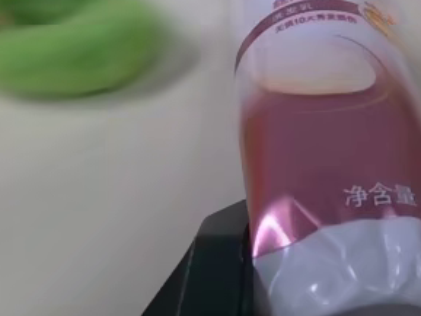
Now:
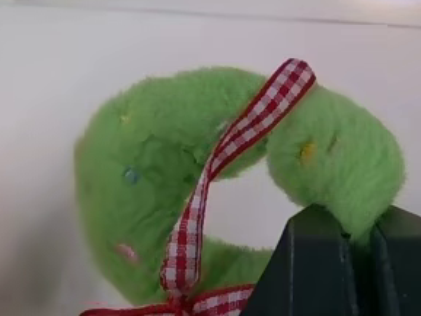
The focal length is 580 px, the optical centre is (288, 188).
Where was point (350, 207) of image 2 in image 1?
moved
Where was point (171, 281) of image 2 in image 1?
moved
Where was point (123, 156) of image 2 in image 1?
moved
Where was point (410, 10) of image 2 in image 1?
out of view
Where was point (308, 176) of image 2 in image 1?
moved
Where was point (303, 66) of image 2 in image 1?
moved
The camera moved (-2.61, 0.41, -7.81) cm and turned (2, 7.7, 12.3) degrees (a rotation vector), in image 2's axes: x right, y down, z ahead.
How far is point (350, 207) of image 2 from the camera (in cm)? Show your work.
In image 1: it moved, so can't triangulate
Estimated depth ≈ 9.1 cm
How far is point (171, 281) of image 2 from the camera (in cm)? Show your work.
In image 1: it moved, so can't triangulate
Estimated depth ≈ 9.7 cm
